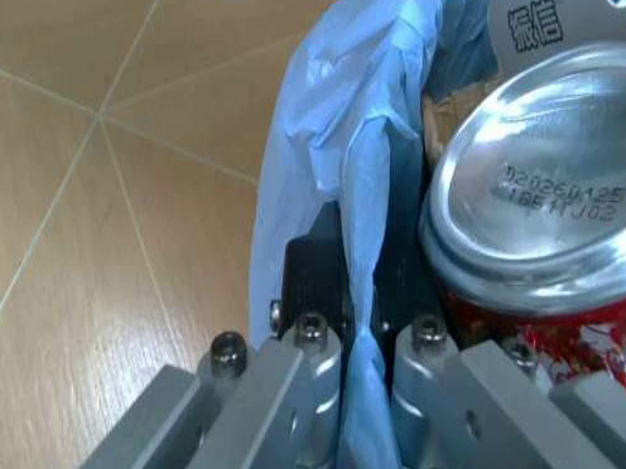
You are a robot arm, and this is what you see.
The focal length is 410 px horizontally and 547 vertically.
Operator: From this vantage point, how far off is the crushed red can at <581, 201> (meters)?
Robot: 0.095
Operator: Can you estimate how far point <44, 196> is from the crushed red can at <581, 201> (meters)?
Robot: 0.386
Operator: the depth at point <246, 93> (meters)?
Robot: 0.417
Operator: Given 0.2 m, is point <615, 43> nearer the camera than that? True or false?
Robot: True
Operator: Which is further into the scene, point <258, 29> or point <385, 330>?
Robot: point <258, 29>
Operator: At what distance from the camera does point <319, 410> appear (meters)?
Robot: 0.090
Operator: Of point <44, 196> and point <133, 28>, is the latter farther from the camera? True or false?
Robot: True
